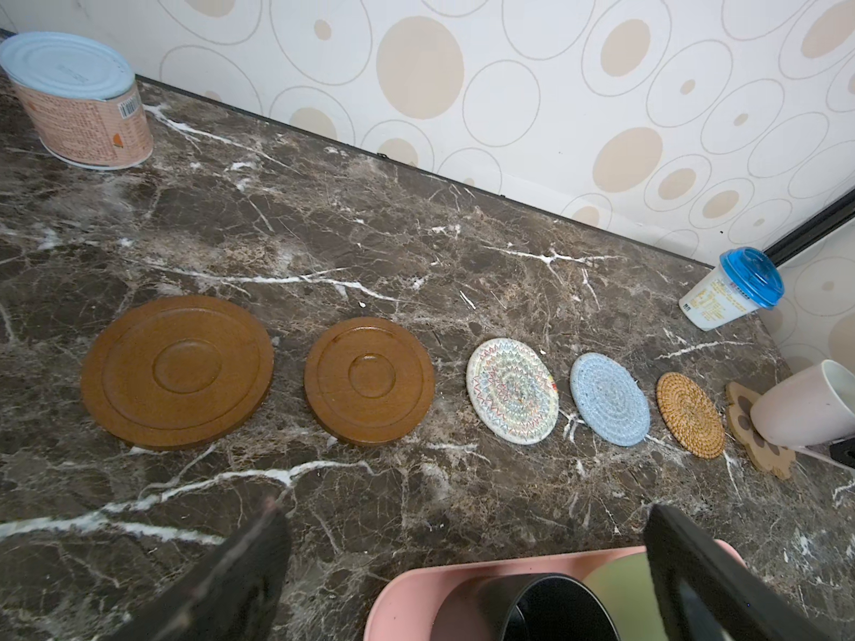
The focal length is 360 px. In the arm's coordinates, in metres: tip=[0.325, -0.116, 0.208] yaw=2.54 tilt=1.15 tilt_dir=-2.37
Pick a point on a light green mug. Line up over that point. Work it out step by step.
Light green mug: pixel (619, 582)
Going straight down, the gripper lands at: (347, 579)
Error right in the picture ≈ 0.187 m
Error up in the picture ≈ 0.000 m
Picture right, in the arm's axes = (cos(yaw), sin(yaw)) = (cos(2.54), sin(2.54)) = (-0.824, 0.566)
Picture up, in the arm's axes = (-sin(yaw), cos(yaw)) = (-0.566, -0.824)
Move = error right × picture right + error up × picture up = 0.187 × (-0.824, 0.566) + 0.000 × (-0.566, -0.824) = (-0.154, 0.106) m
Target = tip + move = (0.325, -0.116) + (-0.154, 0.106) = (0.171, -0.010) m
Length of the move = √((-0.154)² + 0.106²) = 0.187 m
Lined up before moving (within 0.02 m)? 0.187 ≥ 0.02, so no
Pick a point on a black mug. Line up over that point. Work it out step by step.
Black mug: pixel (549, 609)
Going straight down, the gripper lands at: (347, 579)
Error right in the picture ≈ 0.119 m
Error up in the picture ≈ -0.016 m
Picture right, in the arm's axes = (cos(yaw), sin(yaw)) = (cos(2.54), sin(2.54)) = (-0.824, 0.566)
Picture up, in the arm's axes = (-sin(yaw), cos(yaw)) = (-0.566, -0.824)
Move = error right × picture right + error up × picture up = 0.119 × (-0.824, 0.566) + (-0.016) × (-0.566, -0.824) = (-0.089, 0.081) m
Target = tip + move = (0.325, -0.116) + (-0.089, 0.081) = (0.236, -0.035) m
Length of the move = √((-0.089)² + 0.081²) = 0.120 m
Lined up before moving (within 0.02 m)? 0.120 ≥ 0.02, so no
